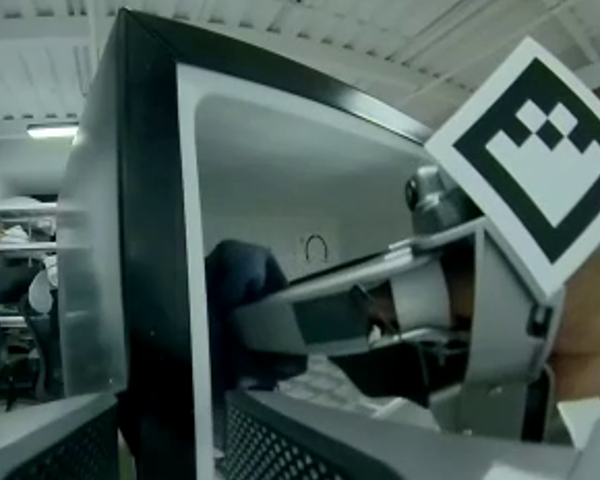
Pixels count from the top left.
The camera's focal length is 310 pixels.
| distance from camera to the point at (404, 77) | 307.5 centimetres. |
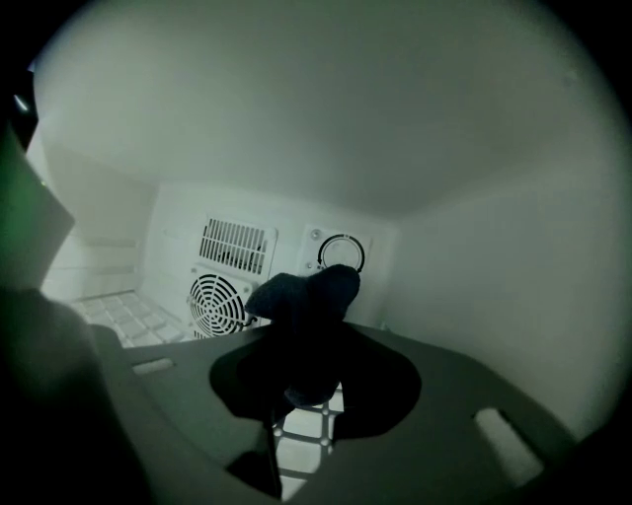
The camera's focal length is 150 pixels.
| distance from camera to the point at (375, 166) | 7.1 centimetres. |
